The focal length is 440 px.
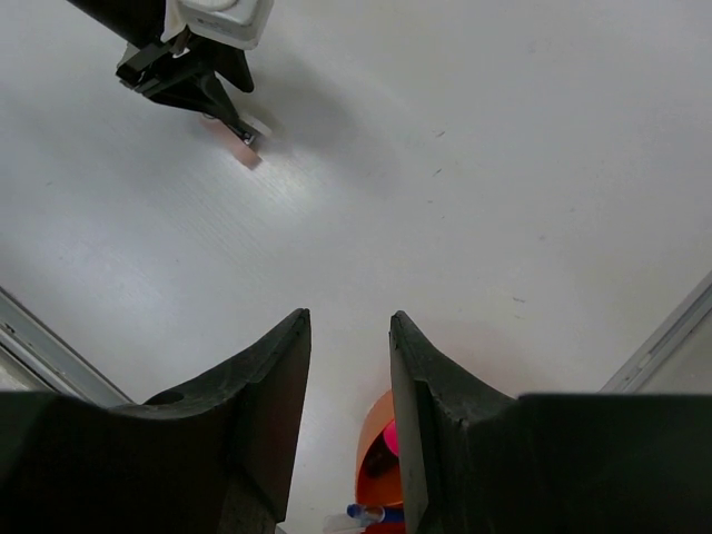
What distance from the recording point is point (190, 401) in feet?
0.241

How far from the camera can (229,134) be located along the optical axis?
15.68 inches

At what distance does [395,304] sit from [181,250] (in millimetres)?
215

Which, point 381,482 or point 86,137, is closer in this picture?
point 381,482

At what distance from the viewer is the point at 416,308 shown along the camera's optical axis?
0.427 meters

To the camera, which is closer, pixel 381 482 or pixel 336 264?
pixel 381 482

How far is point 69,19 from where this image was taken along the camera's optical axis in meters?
0.415

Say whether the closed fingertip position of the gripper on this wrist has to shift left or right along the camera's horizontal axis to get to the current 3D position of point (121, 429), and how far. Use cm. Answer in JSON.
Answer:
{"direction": "left", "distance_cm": 1.8}

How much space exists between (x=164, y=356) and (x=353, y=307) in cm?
19.4

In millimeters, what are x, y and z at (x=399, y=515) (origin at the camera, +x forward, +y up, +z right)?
(339, -197, 27)

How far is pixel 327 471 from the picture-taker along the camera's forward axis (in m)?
0.435

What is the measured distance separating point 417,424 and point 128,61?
1.095 feet

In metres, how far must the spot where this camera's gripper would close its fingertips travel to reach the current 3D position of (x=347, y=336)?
0.284

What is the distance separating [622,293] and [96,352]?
525mm

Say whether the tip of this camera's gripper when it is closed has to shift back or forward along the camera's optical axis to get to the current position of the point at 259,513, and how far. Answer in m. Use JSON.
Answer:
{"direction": "back", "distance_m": 0.062}

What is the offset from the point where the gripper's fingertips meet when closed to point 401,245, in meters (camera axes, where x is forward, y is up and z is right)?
(0.276, 0.037, 0.040)

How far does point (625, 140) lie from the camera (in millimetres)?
421

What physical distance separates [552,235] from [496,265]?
0.203 ft

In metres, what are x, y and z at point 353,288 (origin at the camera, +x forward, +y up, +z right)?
(0.426, -0.024, -0.012)

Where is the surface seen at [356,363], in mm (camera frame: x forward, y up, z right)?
(429, -98, -9)

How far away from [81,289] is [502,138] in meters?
0.438

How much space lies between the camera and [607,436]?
0.104 ft

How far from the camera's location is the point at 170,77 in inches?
12.25

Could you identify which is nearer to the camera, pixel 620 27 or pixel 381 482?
pixel 381 482

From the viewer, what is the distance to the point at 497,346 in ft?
1.407
